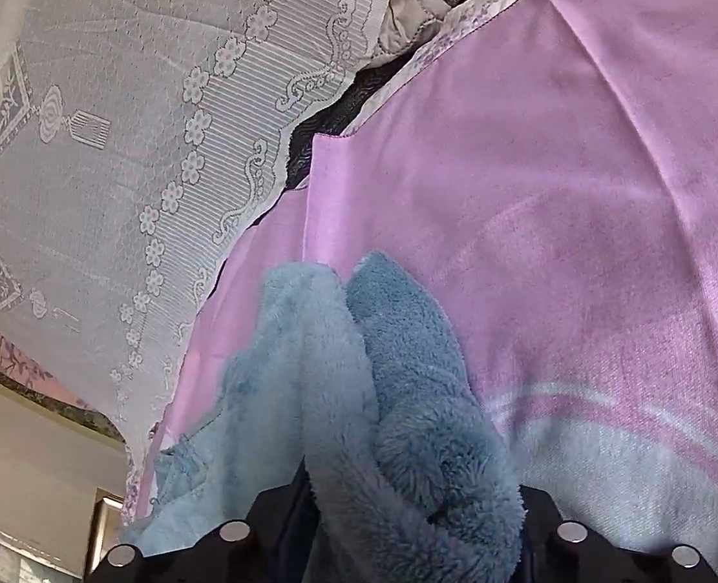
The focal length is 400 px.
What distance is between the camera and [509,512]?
0.070 metres

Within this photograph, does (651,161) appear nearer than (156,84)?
Yes

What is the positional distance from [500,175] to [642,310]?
0.336ft

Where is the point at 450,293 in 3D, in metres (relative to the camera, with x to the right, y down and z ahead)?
(0.037, 0.000, 0.161)

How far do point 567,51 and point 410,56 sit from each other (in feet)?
0.964

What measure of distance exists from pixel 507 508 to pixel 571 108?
0.536ft

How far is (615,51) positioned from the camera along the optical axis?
0.442ft

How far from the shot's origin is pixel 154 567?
63 millimetres

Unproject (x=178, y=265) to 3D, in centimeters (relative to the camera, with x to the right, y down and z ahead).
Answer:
(-29.9, -5.1, 61.5)

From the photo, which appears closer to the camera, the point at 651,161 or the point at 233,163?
the point at 651,161

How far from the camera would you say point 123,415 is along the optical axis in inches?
33.05

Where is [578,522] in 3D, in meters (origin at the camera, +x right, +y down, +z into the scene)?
(0.050, 0.052, 0.070)

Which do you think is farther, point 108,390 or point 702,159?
point 108,390

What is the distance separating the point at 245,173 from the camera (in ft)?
1.738

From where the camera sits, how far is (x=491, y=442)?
84 mm

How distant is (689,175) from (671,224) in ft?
0.068

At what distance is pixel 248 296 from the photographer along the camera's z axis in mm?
415

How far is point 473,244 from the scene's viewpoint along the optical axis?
6.44 inches

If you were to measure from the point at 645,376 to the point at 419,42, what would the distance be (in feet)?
1.439

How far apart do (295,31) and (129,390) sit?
791 millimetres

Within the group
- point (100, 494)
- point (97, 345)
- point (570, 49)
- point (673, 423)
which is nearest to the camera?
point (673, 423)

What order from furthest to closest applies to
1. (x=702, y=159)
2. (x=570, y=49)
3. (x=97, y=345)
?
1. (x=97, y=345)
2. (x=570, y=49)
3. (x=702, y=159)

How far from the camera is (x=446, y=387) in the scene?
0.103 meters
